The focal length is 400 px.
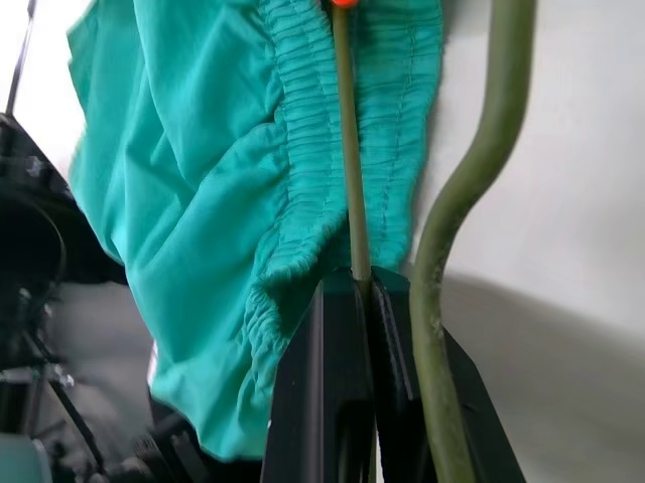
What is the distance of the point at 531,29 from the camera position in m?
0.046

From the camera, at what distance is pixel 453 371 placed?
6.2cm

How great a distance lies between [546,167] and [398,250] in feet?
0.137

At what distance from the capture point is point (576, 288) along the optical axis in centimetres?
9.3

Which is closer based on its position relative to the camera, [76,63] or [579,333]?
[579,333]

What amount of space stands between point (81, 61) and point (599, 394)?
0.325 metres

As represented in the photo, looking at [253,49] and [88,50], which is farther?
[88,50]

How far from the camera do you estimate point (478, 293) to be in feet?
0.342

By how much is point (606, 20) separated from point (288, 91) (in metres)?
0.080

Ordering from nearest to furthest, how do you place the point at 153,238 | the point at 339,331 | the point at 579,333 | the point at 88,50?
the point at 339,331 < the point at 579,333 < the point at 153,238 < the point at 88,50

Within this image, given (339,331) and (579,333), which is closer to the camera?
(339,331)

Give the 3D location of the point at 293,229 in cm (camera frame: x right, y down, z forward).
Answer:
(-0.7, -0.4, 11.7)

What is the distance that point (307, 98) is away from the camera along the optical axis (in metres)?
0.115

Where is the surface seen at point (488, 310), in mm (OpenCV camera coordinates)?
(44, 18, 103)

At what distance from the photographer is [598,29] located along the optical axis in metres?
0.093

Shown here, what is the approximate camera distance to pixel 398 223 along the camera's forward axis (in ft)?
0.352

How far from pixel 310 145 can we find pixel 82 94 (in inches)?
8.94

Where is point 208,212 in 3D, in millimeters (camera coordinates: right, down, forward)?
(-35, -9, 126)

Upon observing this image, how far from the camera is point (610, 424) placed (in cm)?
8.7

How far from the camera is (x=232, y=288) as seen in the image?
130 mm

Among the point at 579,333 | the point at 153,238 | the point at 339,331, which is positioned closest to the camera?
the point at 339,331

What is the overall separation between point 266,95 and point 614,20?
9.1cm

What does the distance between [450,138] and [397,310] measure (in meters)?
0.057
